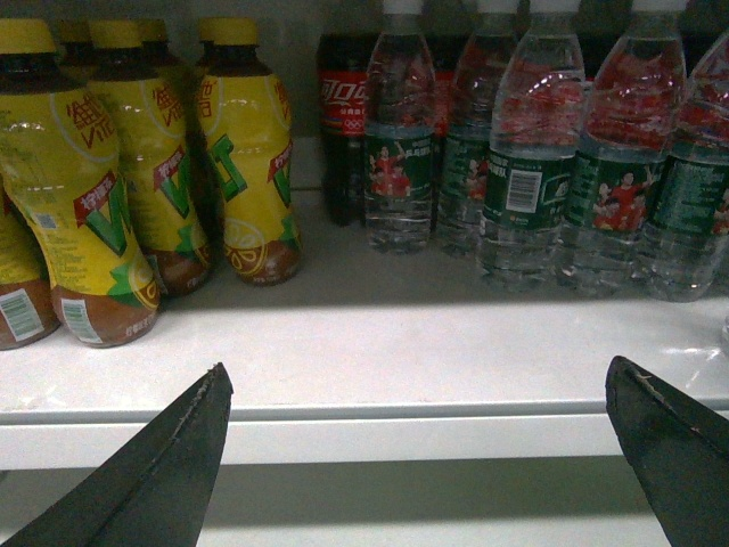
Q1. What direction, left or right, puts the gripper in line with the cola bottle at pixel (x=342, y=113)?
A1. left

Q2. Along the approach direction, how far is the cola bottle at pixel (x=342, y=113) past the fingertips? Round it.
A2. approx. 39 centimetres

